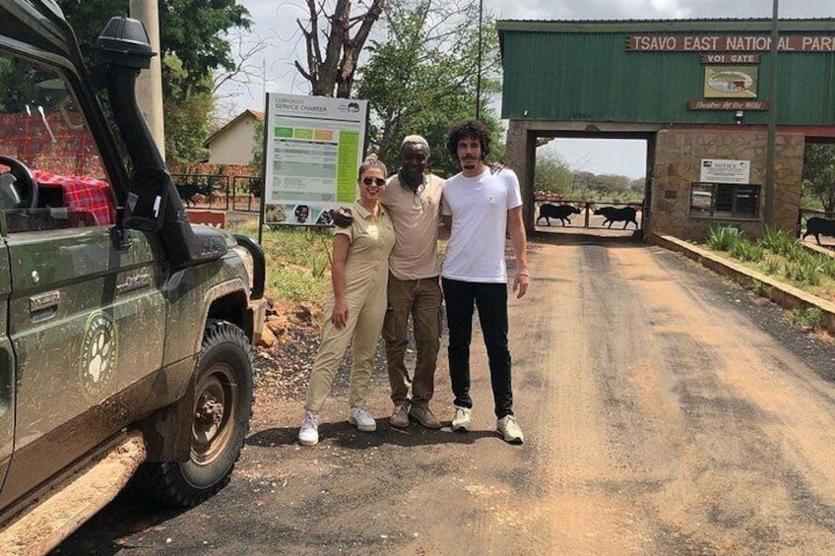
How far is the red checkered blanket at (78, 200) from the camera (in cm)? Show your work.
Edges: (32, 170), (115, 213)
True size ≈ 35.9 cm
Size in the image = sqrt((115 - 32)^2 + (213 - 170)^2) = 93 px
Focal length ≈ 780 px
Distance = focal length * true size / size in the image = 780 * 35.9 / 93 = 301.1 cm
